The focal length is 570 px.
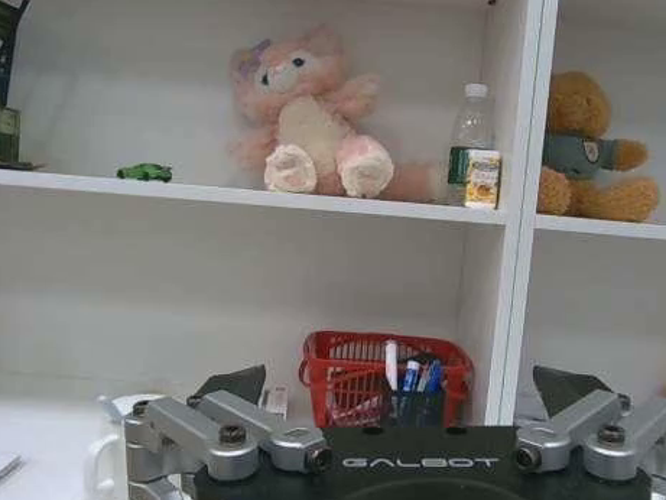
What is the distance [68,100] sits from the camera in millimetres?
946

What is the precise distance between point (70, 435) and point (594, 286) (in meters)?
0.845

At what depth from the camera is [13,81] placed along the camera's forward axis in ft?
3.103

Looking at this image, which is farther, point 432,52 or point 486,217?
point 432,52

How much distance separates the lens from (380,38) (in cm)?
92.2

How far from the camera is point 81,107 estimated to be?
947 mm

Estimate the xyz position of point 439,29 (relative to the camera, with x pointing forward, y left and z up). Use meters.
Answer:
(0.918, -0.177, 0.364)

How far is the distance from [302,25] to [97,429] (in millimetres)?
683

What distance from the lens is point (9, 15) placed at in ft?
2.988

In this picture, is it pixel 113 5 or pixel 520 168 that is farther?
pixel 113 5

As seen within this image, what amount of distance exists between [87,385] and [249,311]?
0.291 m

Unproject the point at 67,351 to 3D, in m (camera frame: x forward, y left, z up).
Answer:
(0.987, 0.448, -0.173)

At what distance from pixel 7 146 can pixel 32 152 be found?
0.373ft

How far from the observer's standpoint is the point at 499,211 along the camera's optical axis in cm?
71.5

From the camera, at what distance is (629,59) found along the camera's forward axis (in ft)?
3.010

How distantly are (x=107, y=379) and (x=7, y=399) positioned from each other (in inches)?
5.84

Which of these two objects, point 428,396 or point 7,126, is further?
point 7,126

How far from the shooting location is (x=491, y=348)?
736 millimetres

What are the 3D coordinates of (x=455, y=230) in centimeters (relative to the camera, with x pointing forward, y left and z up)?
(94.4, -20.8, 3.3)

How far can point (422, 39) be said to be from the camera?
921 mm

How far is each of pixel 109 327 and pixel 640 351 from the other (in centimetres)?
92.5
